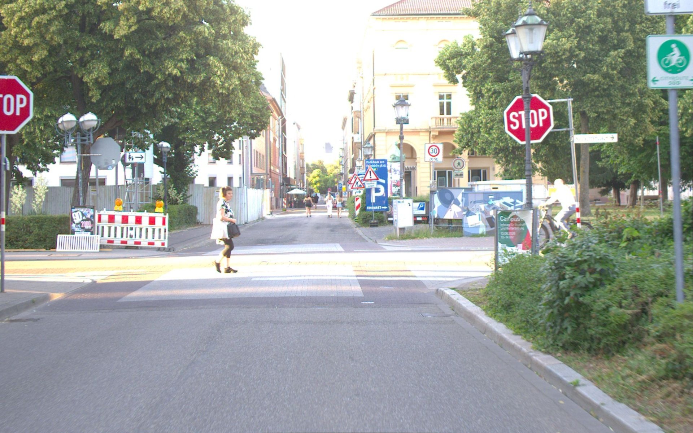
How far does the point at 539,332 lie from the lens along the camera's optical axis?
12.6m

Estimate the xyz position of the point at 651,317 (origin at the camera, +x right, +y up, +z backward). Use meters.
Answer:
(2.63, -0.90, -10.58)

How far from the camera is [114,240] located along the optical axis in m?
36.1

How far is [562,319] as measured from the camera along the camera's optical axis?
1113 centimetres

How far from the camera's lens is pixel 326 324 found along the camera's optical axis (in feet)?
50.3

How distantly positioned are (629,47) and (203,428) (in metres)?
43.7

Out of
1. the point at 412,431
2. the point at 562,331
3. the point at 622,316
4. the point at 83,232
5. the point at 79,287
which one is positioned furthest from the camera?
the point at 83,232

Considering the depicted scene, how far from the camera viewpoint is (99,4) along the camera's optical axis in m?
37.5

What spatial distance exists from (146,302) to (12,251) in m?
16.3

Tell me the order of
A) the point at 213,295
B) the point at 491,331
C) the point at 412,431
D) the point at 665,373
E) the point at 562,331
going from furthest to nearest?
the point at 213,295 > the point at 491,331 > the point at 562,331 > the point at 665,373 > the point at 412,431

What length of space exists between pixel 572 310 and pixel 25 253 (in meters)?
24.4

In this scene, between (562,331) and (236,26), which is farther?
(236,26)

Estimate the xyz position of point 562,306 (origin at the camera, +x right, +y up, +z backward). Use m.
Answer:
(1.98, -0.85, -11.21)

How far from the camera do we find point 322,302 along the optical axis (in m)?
18.2

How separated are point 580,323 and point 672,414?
298cm

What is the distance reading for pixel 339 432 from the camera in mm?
8101

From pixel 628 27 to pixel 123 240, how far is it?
2497cm

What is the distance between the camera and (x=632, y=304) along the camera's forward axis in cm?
1040

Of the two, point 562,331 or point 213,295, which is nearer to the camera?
point 562,331

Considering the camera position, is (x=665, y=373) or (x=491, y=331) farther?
(x=491, y=331)

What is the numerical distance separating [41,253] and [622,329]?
25.0 meters

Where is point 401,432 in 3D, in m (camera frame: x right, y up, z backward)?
(0.37, -1.43, -8.10)

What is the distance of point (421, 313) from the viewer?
16853mm
